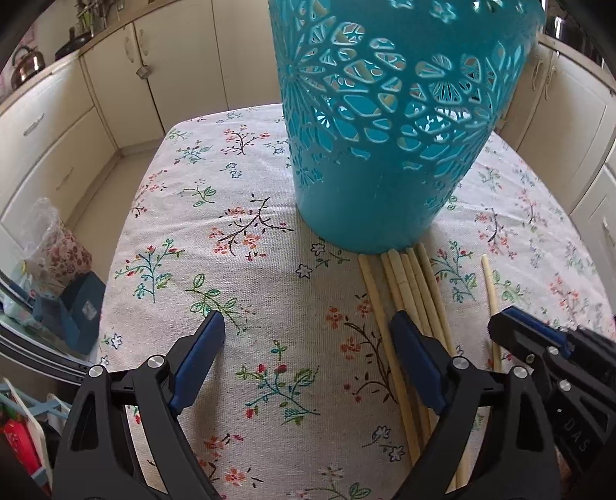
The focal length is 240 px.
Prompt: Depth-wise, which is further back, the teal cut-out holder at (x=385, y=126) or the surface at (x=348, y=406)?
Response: The surface at (x=348, y=406), it's more distant.

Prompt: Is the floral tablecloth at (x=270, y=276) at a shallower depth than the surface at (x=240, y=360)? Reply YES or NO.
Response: NO

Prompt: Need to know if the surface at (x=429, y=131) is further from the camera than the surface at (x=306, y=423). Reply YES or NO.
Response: NO

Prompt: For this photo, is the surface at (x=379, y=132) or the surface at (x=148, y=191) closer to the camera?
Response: The surface at (x=379, y=132) is in front.

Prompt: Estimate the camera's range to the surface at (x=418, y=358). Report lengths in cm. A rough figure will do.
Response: Somewhere near 8cm.

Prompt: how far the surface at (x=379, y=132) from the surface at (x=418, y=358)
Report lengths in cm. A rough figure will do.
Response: It's about 9cm.

